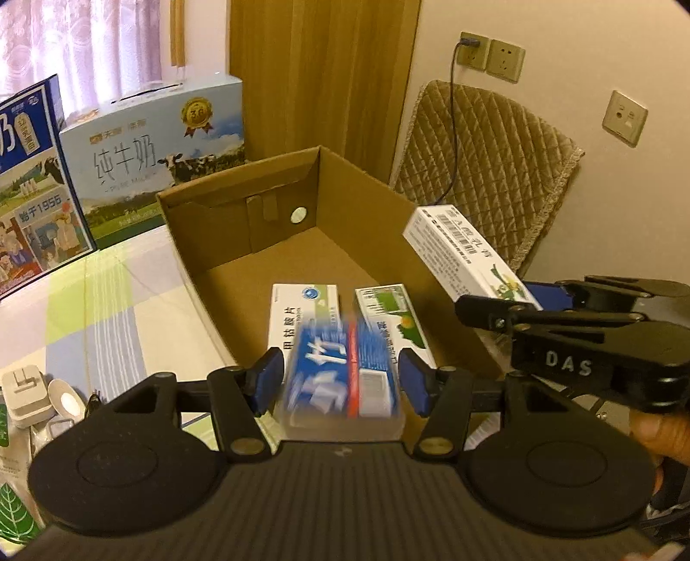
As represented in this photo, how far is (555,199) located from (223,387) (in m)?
0.67

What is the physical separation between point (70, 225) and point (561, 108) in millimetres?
912

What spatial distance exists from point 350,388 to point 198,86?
0.45 metres

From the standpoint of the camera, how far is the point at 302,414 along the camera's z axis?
12.2cm

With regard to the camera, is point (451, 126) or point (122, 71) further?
point (122, 71)

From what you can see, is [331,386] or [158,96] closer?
[331,386]

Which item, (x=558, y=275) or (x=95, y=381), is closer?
(x=95, y=381)

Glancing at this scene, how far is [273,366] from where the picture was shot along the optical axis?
126mm

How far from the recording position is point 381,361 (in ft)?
0.45

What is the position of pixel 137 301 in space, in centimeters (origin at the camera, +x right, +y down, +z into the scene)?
(-25.8, 3.2, 34.6)

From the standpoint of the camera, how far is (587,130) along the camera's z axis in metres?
0.46

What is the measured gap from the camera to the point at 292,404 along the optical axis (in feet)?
0.41

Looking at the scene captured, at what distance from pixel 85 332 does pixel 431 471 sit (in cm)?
41.8

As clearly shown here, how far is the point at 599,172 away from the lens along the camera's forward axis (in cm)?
48.3

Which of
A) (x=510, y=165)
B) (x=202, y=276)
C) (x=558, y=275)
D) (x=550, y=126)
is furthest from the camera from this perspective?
(x=558, y=275)

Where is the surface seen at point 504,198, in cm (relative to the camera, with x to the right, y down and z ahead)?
(35.4, -16.9, 62.8)

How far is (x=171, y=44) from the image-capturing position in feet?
2.11

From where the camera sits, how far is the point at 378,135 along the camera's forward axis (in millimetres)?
836

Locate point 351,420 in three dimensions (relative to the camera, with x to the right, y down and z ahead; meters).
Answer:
(0.004, 0.058, 0.121)

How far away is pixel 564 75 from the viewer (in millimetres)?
444

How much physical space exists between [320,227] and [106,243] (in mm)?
342

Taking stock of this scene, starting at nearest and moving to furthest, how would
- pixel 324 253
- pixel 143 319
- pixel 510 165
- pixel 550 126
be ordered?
pixel 143 319, pixel 324 253, pixel 550 126, pixel 510 165

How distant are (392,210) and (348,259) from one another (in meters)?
0.12
